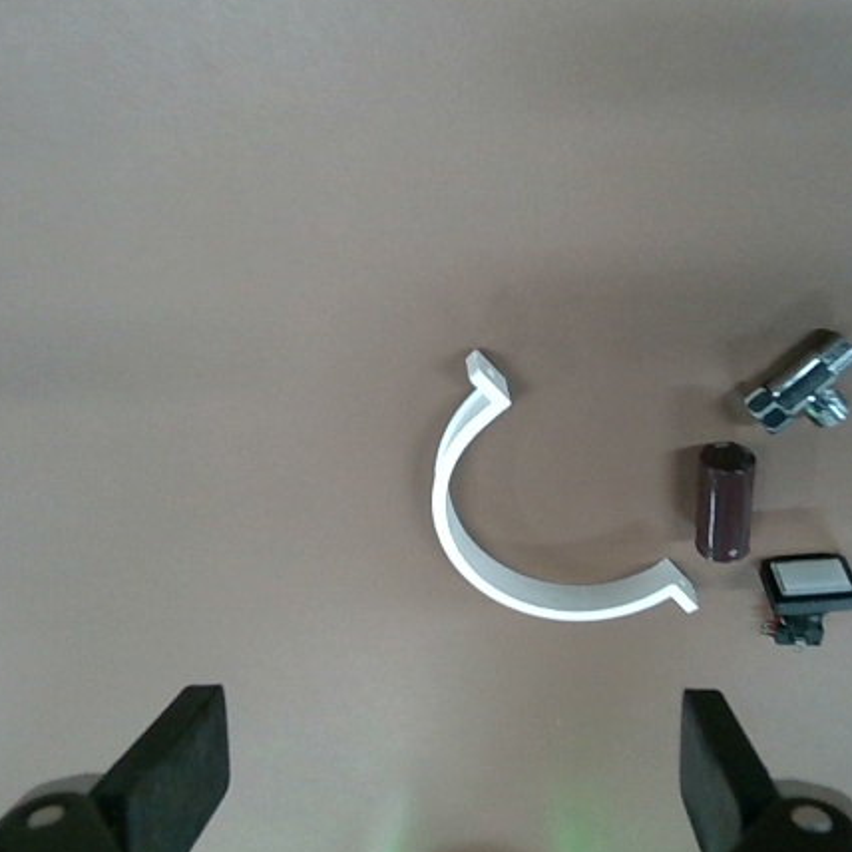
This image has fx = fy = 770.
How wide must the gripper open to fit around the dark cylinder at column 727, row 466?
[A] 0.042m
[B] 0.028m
[B] 0.028m
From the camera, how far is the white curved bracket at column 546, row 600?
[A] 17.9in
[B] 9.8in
[A] 17.9in
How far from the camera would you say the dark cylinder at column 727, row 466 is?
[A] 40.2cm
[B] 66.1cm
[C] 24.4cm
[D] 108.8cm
[A] 40.2cm
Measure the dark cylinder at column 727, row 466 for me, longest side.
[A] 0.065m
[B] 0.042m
[A] 0.065m
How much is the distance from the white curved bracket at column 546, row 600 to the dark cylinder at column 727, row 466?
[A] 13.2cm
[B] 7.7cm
[A] 13.2cm
